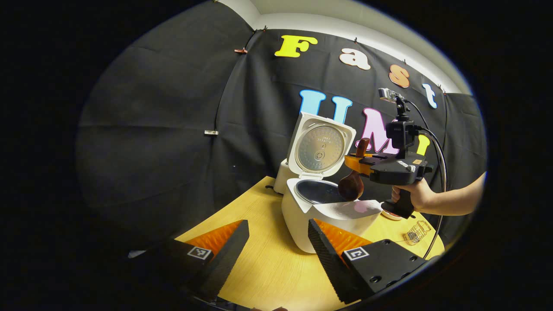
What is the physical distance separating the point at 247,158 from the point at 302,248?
2.289ft

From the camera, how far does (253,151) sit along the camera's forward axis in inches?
34.21

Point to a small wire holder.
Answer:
(417,231)

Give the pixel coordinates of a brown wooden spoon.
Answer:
(351, 185)

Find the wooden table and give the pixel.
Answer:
[268,268]

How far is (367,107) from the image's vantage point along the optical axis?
66.1 centimetres

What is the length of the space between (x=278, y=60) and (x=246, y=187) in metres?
1.039

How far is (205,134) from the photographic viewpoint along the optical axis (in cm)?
76.1

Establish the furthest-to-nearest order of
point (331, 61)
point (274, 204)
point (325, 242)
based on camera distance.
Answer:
point (331, 61), point (274, 204), point (325, 242)

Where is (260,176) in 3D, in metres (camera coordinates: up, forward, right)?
(-0.133, 0.894, -0.114)

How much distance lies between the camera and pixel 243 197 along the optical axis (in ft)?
1.839

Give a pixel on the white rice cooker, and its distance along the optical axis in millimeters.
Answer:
(328, 216), 243 millimeters

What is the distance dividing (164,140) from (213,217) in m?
0.503

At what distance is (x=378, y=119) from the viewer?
25.59 inches

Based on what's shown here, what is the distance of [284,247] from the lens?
314 millimetres

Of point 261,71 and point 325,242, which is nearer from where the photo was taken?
point 325,242

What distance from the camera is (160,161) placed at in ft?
1.713

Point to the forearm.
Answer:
(453,201)

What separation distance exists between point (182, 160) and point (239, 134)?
0.404 metres

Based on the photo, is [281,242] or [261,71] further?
[261,71]

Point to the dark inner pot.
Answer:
(317, 192)

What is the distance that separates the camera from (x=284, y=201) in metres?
0.476

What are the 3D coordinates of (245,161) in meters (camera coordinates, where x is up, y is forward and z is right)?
(-0.020, 0.881, -0.214)
